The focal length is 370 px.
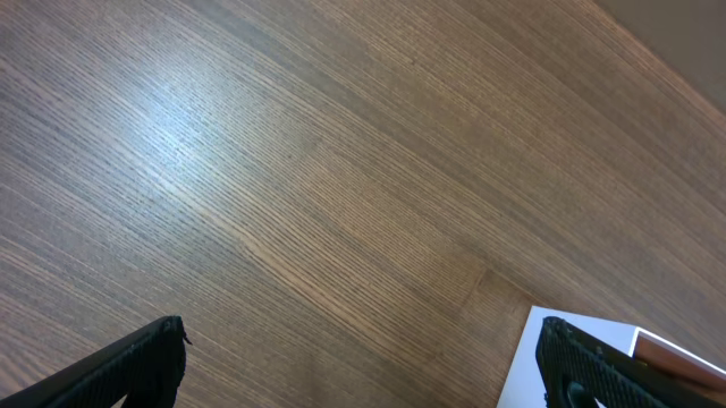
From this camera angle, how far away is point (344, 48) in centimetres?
29.4

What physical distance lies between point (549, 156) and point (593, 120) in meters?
0.063

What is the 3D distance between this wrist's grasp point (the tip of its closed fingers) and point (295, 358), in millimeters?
177

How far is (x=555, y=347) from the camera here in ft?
0.285

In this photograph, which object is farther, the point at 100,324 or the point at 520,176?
the point at 520,176

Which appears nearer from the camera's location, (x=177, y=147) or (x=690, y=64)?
(x=177, y=147)

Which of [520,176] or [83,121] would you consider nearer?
[83,121]

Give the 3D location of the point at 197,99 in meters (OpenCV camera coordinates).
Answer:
(-0.119, -0.076, 0.264)

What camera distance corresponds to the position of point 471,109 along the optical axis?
31.0 centimetres

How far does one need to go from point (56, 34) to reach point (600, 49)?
1.481ft

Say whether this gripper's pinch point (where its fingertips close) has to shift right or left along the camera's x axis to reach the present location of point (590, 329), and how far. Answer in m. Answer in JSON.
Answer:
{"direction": "right", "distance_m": 0.145}

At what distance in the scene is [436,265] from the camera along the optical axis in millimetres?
282

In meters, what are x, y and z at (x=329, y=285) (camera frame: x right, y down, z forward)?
(-0.025, 0.057, 0.263)

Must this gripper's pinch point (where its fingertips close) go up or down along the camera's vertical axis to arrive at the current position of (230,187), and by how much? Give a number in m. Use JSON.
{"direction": "up", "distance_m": 0.046}

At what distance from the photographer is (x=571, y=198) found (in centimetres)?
31.8

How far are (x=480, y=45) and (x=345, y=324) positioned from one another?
260 millimetres

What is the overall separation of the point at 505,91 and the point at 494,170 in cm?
7.4

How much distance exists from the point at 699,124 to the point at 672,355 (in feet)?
0.869

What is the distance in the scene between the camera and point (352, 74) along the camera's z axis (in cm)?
29.2

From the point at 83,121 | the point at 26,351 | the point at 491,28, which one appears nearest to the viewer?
the point at 26,351

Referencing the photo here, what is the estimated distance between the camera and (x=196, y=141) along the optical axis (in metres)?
0.259

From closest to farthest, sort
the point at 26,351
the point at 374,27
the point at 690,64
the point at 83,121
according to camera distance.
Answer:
1. the point at 26,351
2. the point at 83,121
3. the point at 374,27
4. the point at 690,64

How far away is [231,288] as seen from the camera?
0.249 m

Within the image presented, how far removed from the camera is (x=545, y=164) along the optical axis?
317 mm

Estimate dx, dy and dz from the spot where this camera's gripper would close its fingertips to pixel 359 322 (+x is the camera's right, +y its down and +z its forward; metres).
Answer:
(-0.003, 0.050, 0.168)

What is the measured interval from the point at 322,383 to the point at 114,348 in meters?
0.203

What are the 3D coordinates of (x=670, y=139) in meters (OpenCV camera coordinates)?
(0.297, -0.063, 0.352)
